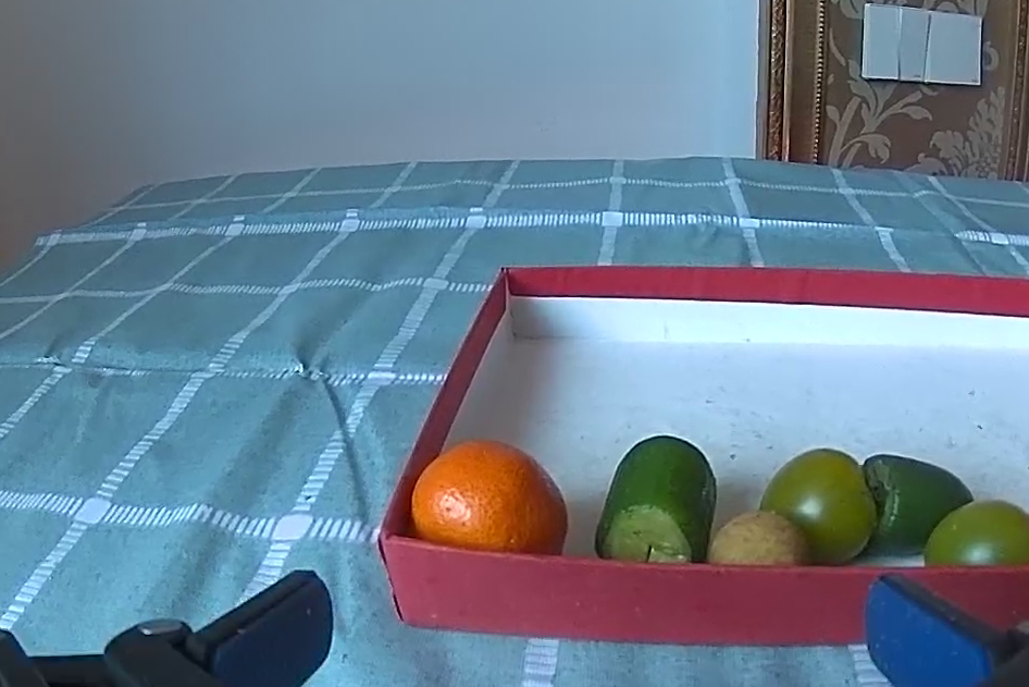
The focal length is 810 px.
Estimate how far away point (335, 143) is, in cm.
83.9
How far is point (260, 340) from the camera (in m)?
0.378
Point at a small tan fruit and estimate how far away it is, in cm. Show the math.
Position in the image: (761, 539)
Opposite edges: (713, 537), (806, 537)
Span in pixels = 806 - 713 = 93 px
Real span ≈ 2.5 cm
Depth = focal length · real span / span in pixels = 810 · 2.5 / 93 = 21.8 cm
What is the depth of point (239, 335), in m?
0.386
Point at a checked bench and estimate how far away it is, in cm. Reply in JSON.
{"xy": [82, 368], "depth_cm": 35.6}
